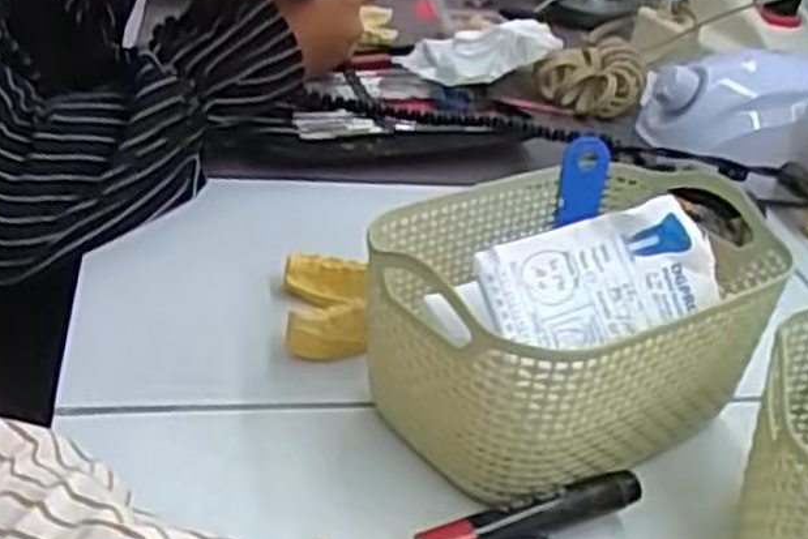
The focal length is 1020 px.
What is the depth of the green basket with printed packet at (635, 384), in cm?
43.7
